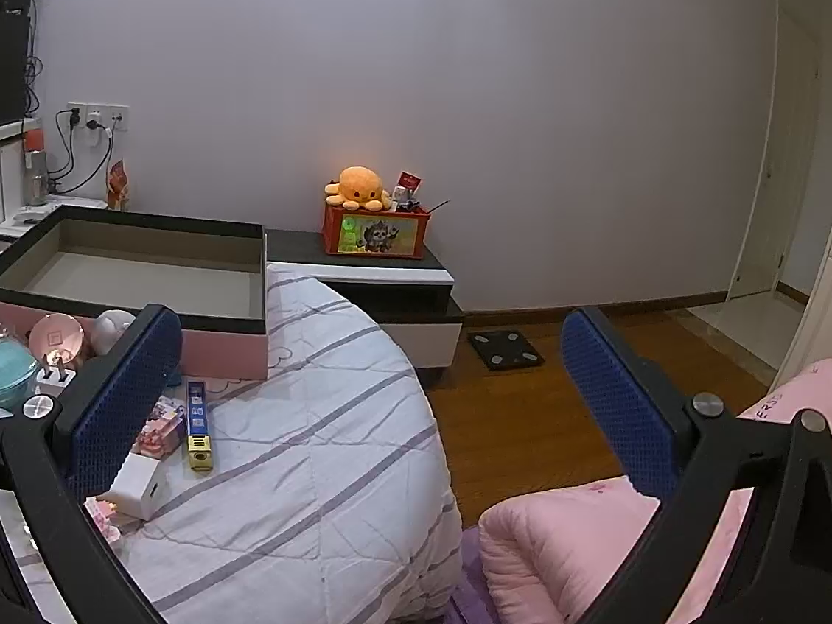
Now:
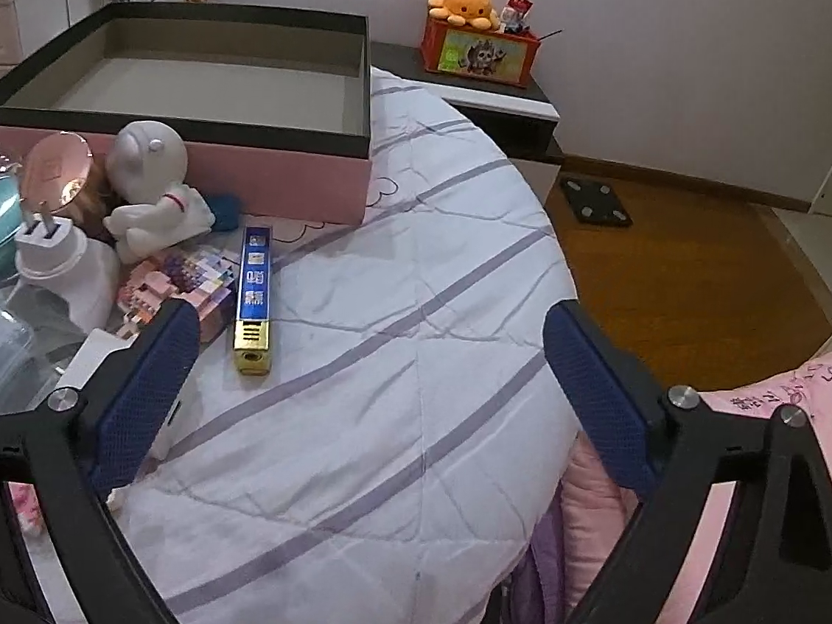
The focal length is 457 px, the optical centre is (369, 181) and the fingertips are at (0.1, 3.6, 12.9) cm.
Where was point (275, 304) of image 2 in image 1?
[212, 429]
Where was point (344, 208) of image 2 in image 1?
[253, 369]
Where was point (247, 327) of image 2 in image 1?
[195, 439]
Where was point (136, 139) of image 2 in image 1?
[113, 322]
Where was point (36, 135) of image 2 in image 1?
[27, 312]
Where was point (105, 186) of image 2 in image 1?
[91, 352]
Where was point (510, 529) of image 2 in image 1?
[387, 554]
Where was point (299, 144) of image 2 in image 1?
[218, 327]
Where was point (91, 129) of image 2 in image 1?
[72, 312]
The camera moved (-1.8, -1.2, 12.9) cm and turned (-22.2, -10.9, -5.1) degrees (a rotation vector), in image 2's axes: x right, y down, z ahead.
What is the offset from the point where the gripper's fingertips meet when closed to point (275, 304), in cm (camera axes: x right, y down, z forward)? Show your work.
Same point in image 1: (212, 429)
Lens distortion: too large to triangulate
Estimated depth: about 22.1 cm
Right of the camera: about -4.7 cm
Down from the camera: about 6.2 cm
Offset = (right, down, depth) - fingertips = (-4.7, 6.2, 22.1) - (0.1, 3.6, 12.9) = (-4.8, 2.6, 9.2) cm
Between the fingers? no
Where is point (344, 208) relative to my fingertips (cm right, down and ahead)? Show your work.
Same point in image 1: (253, 369)
Lens distortion: too large to triangulate
Estimated depth: about 26.5 cm
Right of the camera = (x - centre x) * depth / focal length = (344 - 369) * 26.5 / 457 = -1.4 cm
Down from the camera = (y - centre y) * depth / focal length = (208 - 181) * 26.5 / 457 = 1.6 cm
Offset = (right, down, depth) - fingertips = (-1.4, 1.6, 26.5) - (0.1, 3.6, 12.9) = (-1.5, -2.0, 13.6) cm
Between the fingers? no
